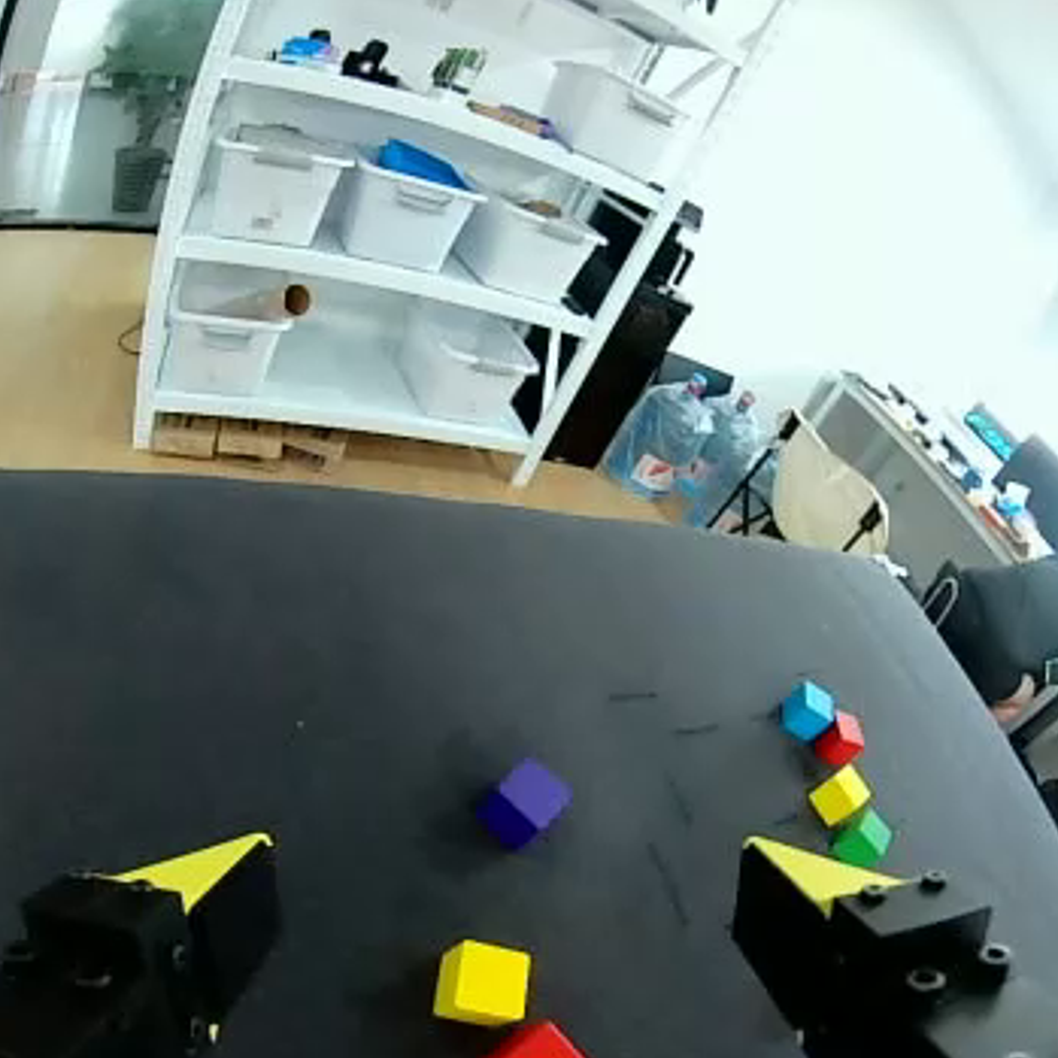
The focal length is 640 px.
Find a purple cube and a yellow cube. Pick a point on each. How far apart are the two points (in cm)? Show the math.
Purple cube: pixel (532, 795), depth ≈ 30.0 cm
Yellow cube: pixel (486, 977), depth ≈ 22.7 cm
Offset in the image plane ≈ 6.2 cm
Depth offset = 30.0 − 22.7 = 7.3 cm
Total distance = √(offset in the image plane² + depth offset²) = √(6.2² + 7.3²) = 9.6 cm
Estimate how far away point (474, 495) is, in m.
1.808
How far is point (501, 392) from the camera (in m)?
1.718
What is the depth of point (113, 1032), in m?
0.050
